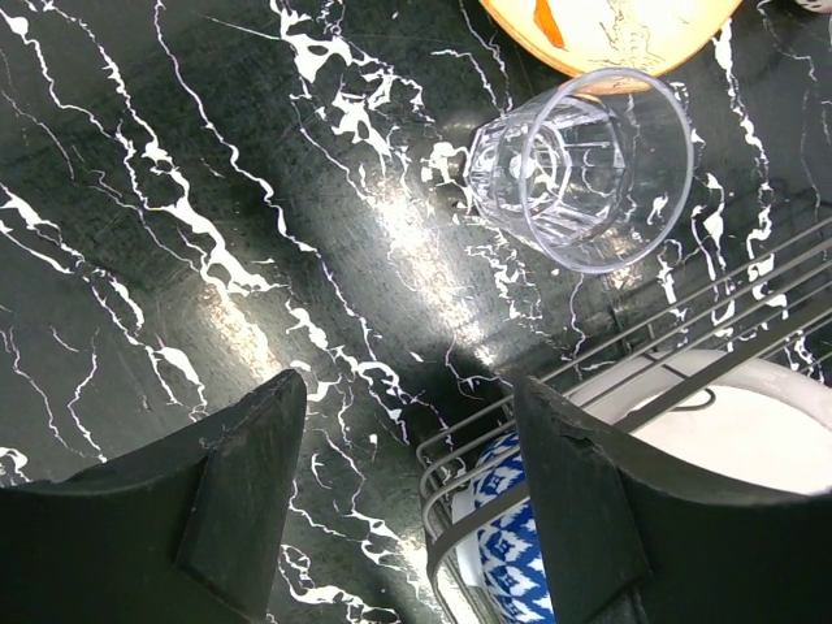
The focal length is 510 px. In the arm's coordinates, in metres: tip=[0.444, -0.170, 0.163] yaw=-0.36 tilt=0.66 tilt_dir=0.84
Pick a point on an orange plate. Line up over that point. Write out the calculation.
Orange plate: pixel (648, 35)
Where the gripper would land: (342, 285)
Error right in the picture ~ 0.166 m
Error up in the picture ~ 0.138 m
Picture right, in the arm's axes = (cos(yaw), sin(yaw)) = (cos(-0.36), sin(-0.36)) = (0.936, -0.352)
Picture up, in the arm's axes = (-sin(yaw), cos(yaw)) = (0.352, 0.936)
Move = error right * picture right + error up * picture up = 0.166 * (0.936, -0.352) + 0.138 * (0.352, 0.936) = (0.204, 0.071) m
Goal = tip + move = (0.444, -0.170) + (0.204, 0.071) = (0.648, -0.099) m
Distance to move = sqrt(0.204**2 + 0.071**2) = 0.216 m
Lined up before the move (within 0.02 m)? 0.216 >= 0.02, so no
